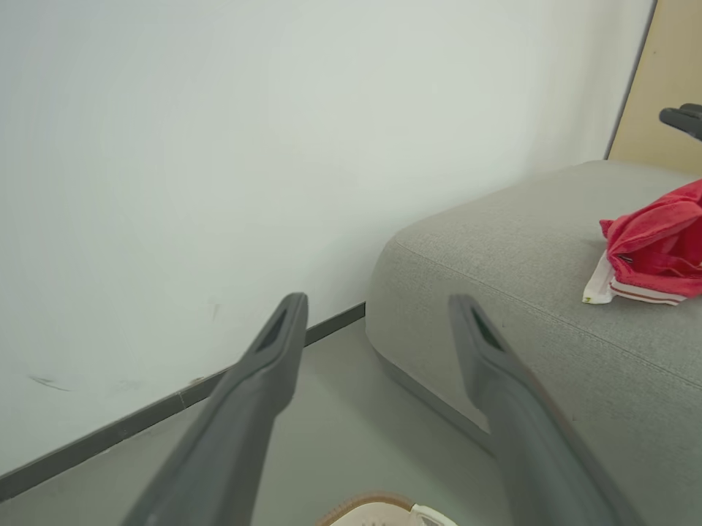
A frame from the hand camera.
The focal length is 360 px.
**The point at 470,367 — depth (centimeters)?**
9 cm

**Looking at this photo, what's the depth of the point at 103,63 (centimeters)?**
48 cm

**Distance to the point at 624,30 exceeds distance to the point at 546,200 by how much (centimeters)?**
65 cm

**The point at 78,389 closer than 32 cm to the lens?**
nope

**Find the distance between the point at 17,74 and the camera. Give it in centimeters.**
43 cm

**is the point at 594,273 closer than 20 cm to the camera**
nope

